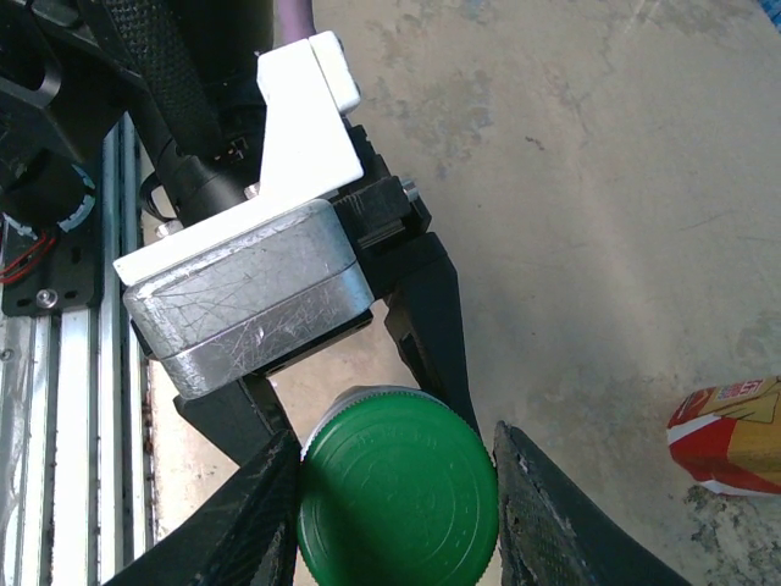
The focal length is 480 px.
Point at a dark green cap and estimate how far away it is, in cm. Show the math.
Location: (397, 492)
Edge pixels: (298, 485), (497, 485)
Size in pixels = 497 - 298 = 199 px
Actual size ≈ 3.7 cm
Distance = focal length * actual size / size in pixels = 480 * 3.7 / 199 = 8.9 cm
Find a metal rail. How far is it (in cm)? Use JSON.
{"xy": [61, 404], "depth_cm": 35.2}
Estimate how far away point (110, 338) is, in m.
0.37
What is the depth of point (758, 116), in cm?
49.5
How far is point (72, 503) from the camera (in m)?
0.33
